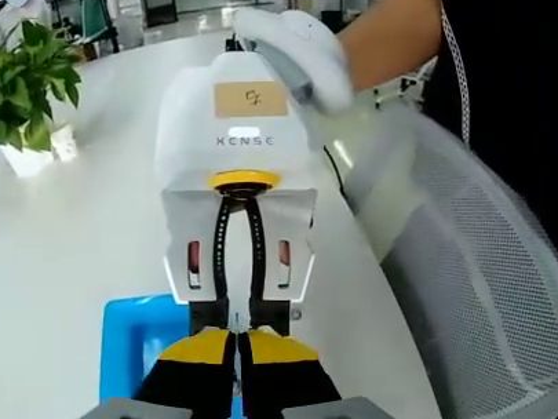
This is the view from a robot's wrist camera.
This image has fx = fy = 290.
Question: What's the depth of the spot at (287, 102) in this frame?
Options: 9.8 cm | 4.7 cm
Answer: 9.8 cm

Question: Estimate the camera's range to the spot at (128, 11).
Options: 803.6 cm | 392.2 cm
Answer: 392.2 cm

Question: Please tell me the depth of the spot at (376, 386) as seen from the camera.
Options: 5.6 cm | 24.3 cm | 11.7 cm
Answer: 24.3 cm

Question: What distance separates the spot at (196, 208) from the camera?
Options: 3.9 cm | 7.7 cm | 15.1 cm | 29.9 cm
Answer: 15.1 cm

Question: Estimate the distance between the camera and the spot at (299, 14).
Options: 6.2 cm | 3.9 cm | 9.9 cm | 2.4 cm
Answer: 9.9 cm

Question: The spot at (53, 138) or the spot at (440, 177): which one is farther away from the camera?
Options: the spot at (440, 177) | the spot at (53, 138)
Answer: the spot at (53, 138)

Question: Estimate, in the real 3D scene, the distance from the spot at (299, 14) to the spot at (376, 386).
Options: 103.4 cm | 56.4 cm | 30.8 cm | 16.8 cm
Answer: 30.8 cm

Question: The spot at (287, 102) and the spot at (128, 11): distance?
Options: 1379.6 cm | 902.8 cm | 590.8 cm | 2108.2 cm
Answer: 590.8 cm

